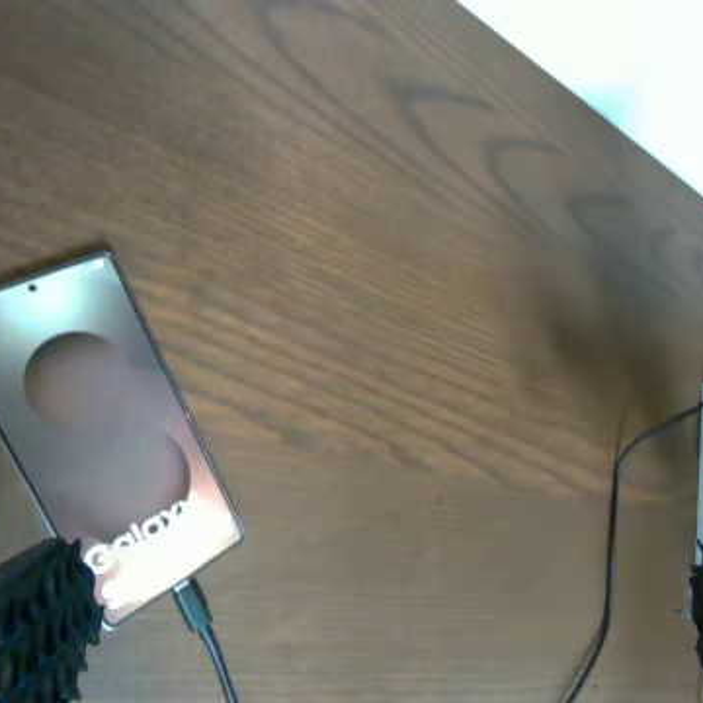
Centering the tool tip on the phone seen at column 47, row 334 calls for a sideways translation of 154 millimetres left.
Projected onto the approach axis, the distance from the fingertips to the phone comes to 188 millimetres.
